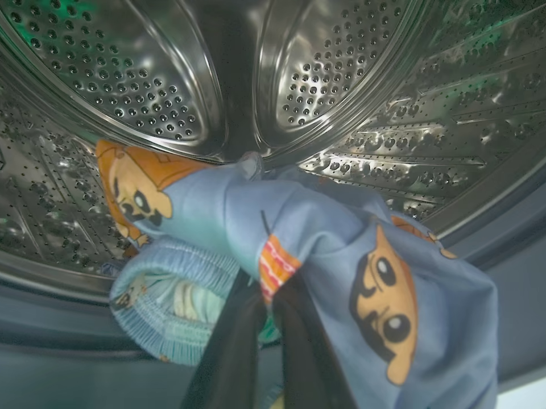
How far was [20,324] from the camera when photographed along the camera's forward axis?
13.3 cm

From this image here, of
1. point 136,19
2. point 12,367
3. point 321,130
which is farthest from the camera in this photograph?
point 321,130

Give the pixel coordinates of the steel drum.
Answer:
(100, 74)

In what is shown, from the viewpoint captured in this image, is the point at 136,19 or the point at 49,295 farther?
the point at 136,19

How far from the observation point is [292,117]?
344 mm

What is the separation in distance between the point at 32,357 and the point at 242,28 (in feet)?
0.976

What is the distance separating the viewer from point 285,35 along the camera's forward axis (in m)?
0.290

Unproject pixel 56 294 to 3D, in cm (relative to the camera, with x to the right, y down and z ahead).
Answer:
(-12.3, 5.1, 15.6)

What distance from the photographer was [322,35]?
0.961ft

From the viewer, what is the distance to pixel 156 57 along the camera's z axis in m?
0.276

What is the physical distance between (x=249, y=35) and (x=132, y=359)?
291 mm

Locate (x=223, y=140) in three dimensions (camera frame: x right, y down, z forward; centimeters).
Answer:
(-6.0, -8.0, 34.3)

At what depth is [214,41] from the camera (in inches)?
10.71

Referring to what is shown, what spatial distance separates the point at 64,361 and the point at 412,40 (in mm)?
369

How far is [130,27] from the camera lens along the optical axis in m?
0.254

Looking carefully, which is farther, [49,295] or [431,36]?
[431,36]

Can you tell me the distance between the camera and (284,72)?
1.032 feet

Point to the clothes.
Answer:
[344, 238]

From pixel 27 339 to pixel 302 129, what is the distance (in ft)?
1.025
